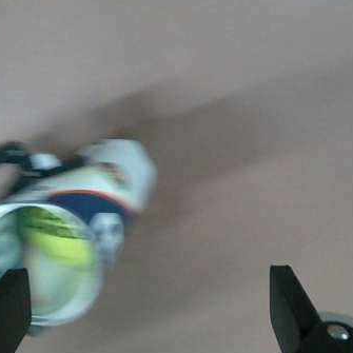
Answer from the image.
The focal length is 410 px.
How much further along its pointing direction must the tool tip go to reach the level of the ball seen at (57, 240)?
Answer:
Measured along the approach axis, the fingertips are short of the ball seen at (57, 240) by 9.3 cm.
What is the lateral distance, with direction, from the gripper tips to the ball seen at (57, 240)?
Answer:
To be in line with the ball seen at (57, 240), the fingertips should slide 6.4 cm left.
